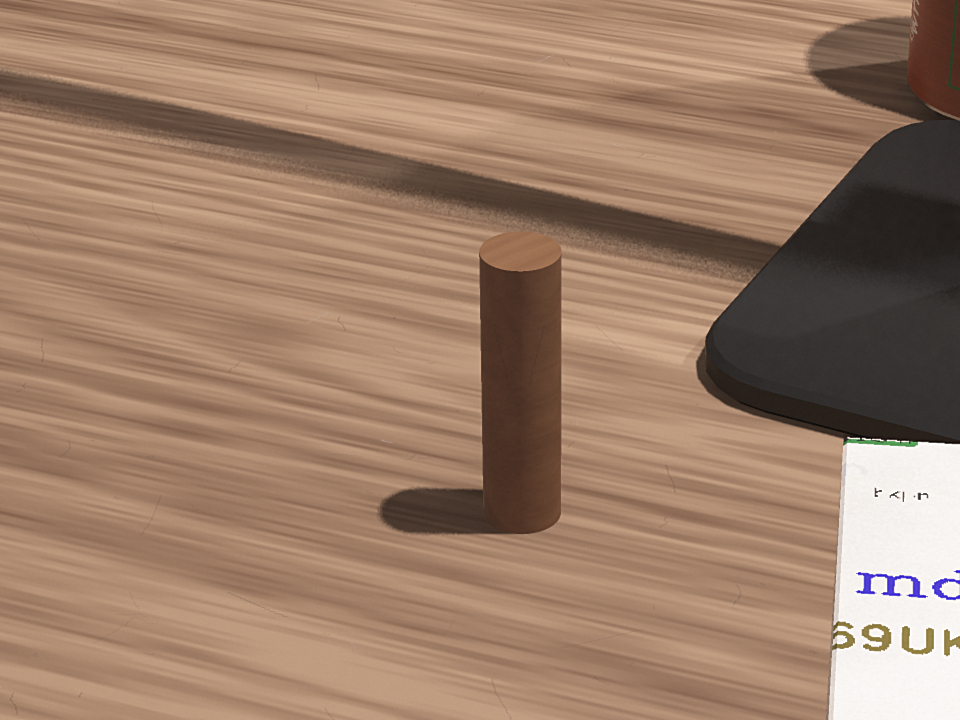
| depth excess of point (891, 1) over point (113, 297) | 166 mm |
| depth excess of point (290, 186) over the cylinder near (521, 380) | 181 mm |
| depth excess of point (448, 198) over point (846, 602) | 329 mm |
